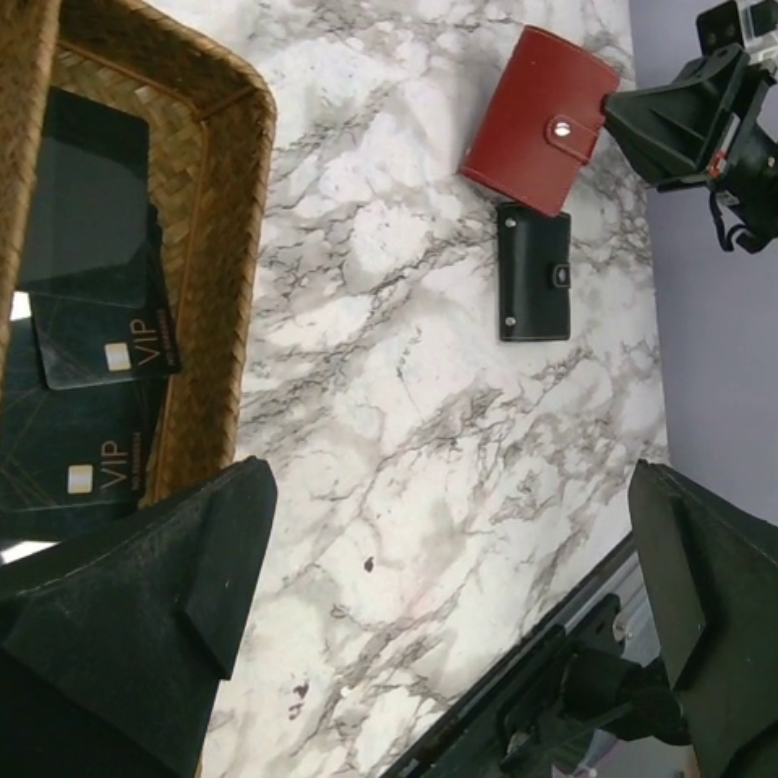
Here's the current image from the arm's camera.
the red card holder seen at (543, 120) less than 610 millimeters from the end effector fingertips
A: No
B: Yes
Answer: B
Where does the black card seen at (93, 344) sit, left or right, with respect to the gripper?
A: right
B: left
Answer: B
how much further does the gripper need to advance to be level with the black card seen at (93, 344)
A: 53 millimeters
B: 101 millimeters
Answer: B
